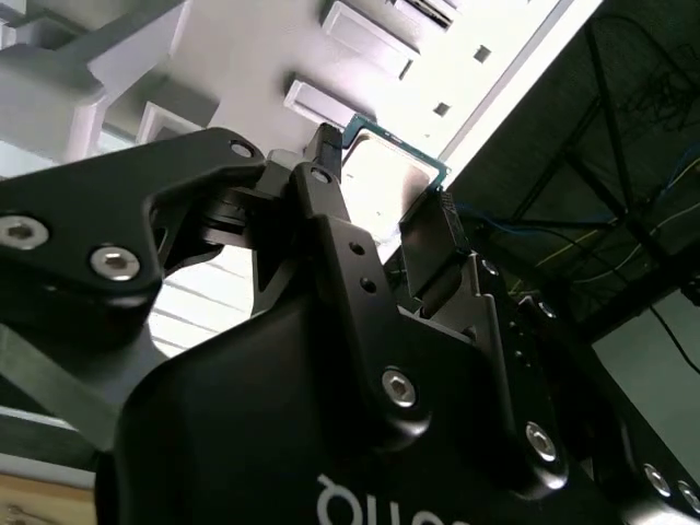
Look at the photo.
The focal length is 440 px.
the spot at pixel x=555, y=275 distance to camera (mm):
1500
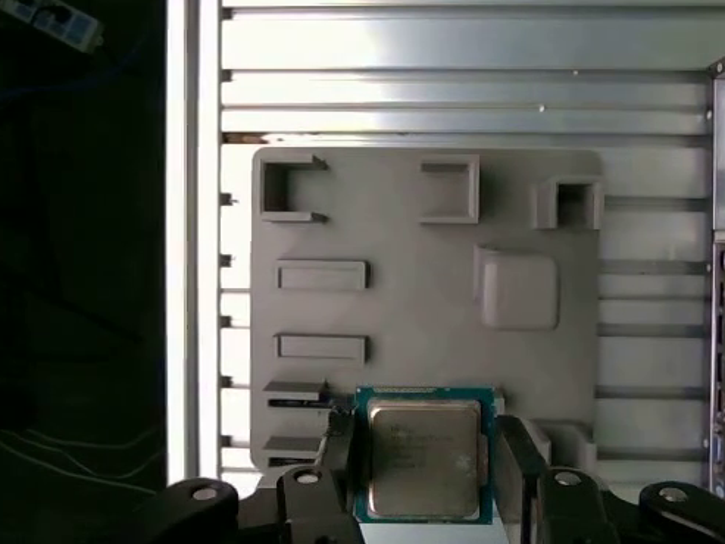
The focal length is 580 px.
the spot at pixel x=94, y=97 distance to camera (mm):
1221
